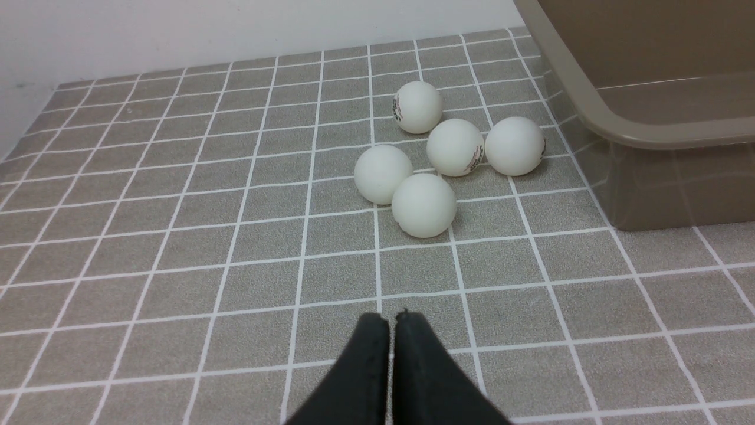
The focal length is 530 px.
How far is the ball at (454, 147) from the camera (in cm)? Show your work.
Physical size: about 4.0 cm
Edge pixels: (435, 167), (475, 127)
Apparent size = sqrt((475 - 435)^2 + (167 - 127)^2) = 57 px
Depth = focal length * physical size / apparent size = 530 * 4.0 / 57 = 37.2 cm
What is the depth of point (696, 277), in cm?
29.7
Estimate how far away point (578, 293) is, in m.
0.294
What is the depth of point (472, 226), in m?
0.339
